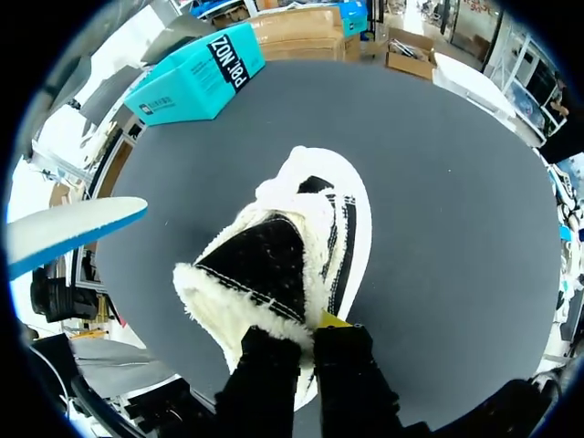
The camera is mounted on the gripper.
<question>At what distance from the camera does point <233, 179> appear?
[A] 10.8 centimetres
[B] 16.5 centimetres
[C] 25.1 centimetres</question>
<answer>[C] 25.1 centimetres</answer>
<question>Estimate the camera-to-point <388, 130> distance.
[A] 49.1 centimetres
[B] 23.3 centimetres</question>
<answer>[B] 23.3 centimetres</answer>
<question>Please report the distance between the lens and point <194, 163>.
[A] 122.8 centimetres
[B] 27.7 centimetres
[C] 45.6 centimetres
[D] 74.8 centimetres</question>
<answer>[B] 27.7 centimetres</answer>
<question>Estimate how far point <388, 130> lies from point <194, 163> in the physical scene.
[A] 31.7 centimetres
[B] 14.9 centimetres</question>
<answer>[A] 31.7 centimetres</answer>
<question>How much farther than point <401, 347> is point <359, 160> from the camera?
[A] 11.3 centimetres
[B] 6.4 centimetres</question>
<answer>[B] 6.4 centimetres</answer>
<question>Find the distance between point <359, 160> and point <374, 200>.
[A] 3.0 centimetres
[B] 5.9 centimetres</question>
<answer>[B] 5.9 centimetres</answer>
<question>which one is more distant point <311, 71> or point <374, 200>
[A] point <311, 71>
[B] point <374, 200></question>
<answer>[A] point <311, 71></answer>
